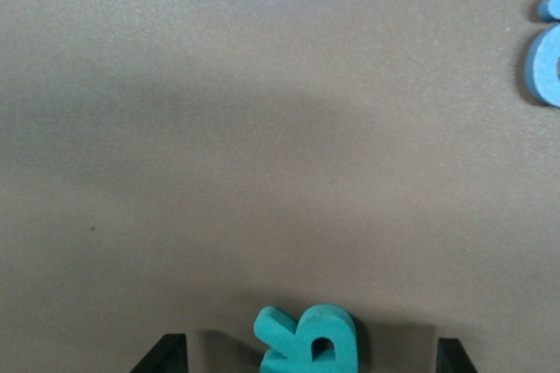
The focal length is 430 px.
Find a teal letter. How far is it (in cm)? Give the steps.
Pixel: (311, 343)
Edges: (267, 345), (357, 343)
Apparent span = √((357 − 267)² + (345 − 343)²) = 90 px
Real span ≈ 3.0 cm
Depth = focal length × real span / apparent span = 430 × 3.0 / 90 = 14.3 cm
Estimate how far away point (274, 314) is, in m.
0.14
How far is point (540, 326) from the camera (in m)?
0.15
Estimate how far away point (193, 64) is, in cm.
13.5
